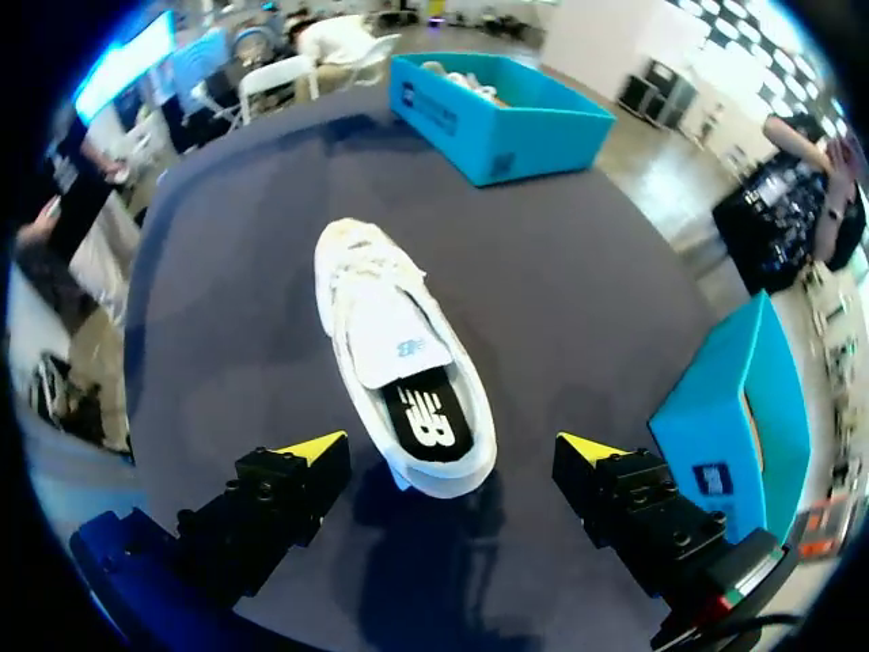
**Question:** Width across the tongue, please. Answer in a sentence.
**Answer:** It measures about 0.056 m.

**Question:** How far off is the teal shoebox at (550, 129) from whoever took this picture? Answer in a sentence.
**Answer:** The teal shoebox at (550, 129) sits about 0.337 m away.

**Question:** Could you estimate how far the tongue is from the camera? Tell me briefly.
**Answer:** 0.188 m or so.

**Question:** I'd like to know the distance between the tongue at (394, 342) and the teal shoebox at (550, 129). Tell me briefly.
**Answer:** 0.398 m or so.

